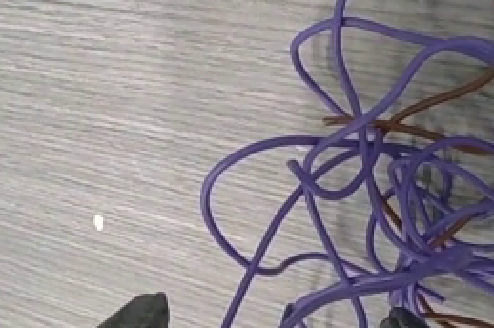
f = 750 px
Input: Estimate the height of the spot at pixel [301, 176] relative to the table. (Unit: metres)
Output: 0.000
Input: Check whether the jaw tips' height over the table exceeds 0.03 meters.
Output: yep
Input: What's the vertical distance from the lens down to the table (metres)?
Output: 0.162
